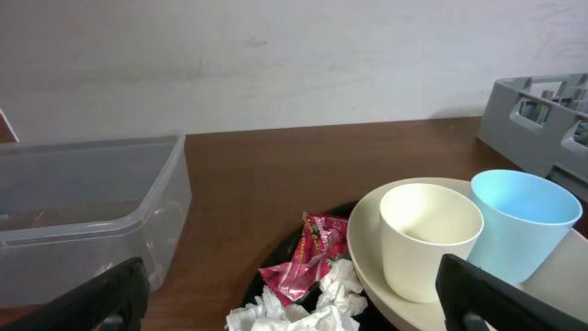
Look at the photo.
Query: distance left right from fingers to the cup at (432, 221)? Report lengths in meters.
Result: 0.124 m to the right to line up with the cup at (432, 221).
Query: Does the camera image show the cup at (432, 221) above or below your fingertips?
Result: In the camera image, the cup at (432, 221) is above the fingertips.
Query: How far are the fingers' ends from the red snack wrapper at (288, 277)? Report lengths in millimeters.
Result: I estimate 190 mm.
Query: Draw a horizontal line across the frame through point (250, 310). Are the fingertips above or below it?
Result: In the frame, the fingertips are above point (250, 310).
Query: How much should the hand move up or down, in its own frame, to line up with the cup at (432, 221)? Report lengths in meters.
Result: In the gripper's frame, the vertical correction needed to align with the cup at (432, 221) is 0.089 m down.
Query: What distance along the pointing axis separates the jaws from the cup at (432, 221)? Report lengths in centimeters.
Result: 14.7 cm or so.
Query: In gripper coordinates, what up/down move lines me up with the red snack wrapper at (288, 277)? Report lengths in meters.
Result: For the arm to point straight at the red snack wrapper at (288, 277), its up/down shift in the gripper's frame is 0.139 m down.
